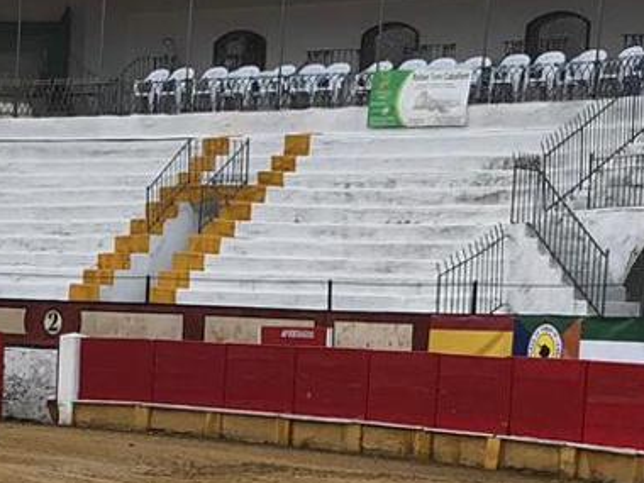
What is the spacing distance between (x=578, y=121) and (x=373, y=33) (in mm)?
8481

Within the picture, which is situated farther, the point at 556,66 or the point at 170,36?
the point at 170,36

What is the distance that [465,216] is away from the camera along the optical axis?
26179mm

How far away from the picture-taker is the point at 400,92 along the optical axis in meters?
29.9

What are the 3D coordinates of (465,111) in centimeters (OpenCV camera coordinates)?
(270, -248, 2929)

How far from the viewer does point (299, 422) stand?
2123 cm

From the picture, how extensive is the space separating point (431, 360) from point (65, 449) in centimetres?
515

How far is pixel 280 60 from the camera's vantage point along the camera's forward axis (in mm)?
35749

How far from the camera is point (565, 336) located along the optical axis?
67.8ft

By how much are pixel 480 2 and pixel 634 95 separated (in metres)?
7.75

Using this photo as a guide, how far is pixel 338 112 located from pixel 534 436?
12965 mm

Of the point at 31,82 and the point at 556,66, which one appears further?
the point at 31,82

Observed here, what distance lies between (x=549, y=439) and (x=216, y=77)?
52.9 feet

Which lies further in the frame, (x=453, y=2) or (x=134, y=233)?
(x=453, y=2)

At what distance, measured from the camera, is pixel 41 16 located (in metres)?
37.7

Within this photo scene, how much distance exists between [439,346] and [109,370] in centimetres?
507

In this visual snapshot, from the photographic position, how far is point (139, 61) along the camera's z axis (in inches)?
1444

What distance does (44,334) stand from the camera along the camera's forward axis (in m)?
25.1

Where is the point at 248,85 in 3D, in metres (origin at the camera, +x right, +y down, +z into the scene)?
(-1.58, -3.29, 32.08)

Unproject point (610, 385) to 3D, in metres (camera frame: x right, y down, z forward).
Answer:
(3.43, 1.73, 18.27)

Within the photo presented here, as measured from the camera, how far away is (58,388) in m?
23.0
